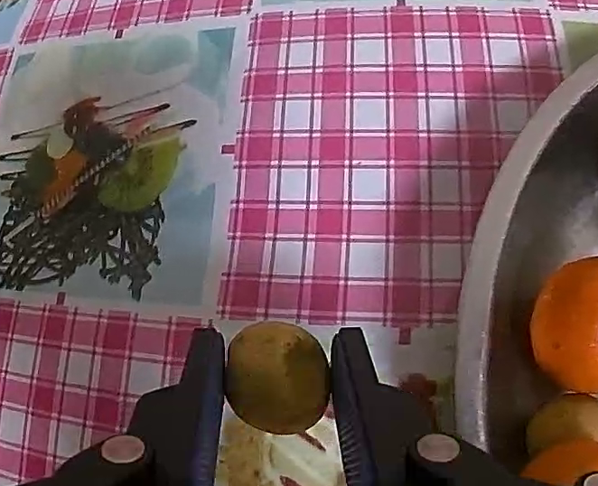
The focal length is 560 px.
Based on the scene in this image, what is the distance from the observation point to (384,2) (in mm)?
210

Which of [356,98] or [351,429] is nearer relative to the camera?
[351,429]

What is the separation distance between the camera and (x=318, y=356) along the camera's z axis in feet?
0.385

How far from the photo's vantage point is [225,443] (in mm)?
171

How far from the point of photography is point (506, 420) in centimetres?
14.1

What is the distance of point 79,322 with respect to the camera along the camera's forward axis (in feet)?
0.630

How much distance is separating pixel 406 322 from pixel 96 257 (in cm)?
11.5

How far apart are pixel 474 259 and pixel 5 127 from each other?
21.1 centimetres

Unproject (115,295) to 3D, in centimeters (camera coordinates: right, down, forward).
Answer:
(-6.6, 2.0, 19.3)

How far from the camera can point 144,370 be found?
0.182 meters

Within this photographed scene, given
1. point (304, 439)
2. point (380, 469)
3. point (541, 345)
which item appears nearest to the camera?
point (380, 469)

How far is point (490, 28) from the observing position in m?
0.198

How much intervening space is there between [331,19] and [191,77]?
0.062m

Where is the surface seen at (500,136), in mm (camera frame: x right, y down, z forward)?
(73, -37, 188)

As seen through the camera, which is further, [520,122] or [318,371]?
[520,122]

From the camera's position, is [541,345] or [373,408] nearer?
[373,408]

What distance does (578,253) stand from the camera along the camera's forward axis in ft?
0.550

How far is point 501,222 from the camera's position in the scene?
14.5 cm

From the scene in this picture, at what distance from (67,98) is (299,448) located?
0.176 meters

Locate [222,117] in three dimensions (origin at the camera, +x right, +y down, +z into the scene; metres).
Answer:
(-0.029, -0.048, 0.208)

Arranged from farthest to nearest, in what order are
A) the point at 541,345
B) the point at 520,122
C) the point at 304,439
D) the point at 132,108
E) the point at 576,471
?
1. the point at 132,108
2. the point at 520,122
3. the point at 304,439
4. the point at 541,345
5. the point at 576,471

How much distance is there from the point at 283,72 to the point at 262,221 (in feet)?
0.199

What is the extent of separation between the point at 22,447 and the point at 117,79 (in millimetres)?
158
